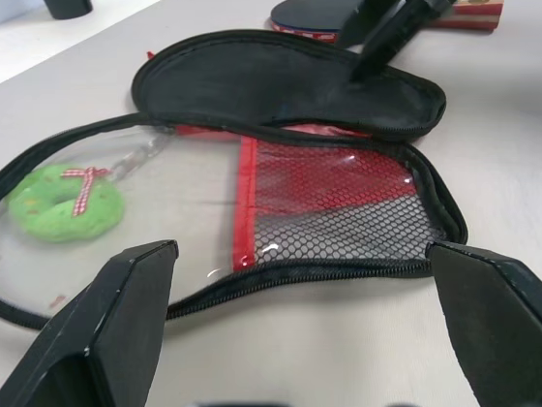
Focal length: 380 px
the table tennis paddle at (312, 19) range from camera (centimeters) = 40.4
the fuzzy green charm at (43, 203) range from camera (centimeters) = 22.3
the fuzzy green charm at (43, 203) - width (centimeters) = 7.0
